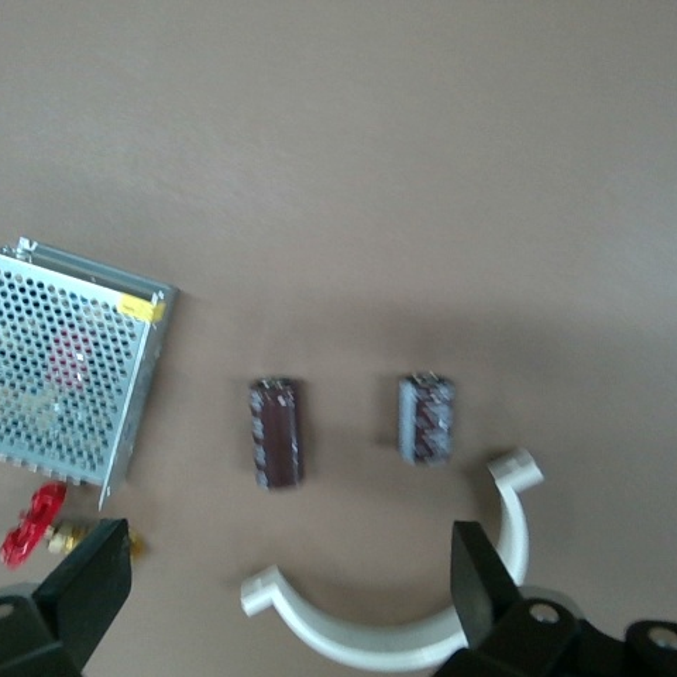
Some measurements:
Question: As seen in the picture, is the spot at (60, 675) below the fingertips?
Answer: Yes.

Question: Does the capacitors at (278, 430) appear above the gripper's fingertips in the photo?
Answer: Yes.

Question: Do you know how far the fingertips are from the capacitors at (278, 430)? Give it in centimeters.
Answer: 15.5 cm.

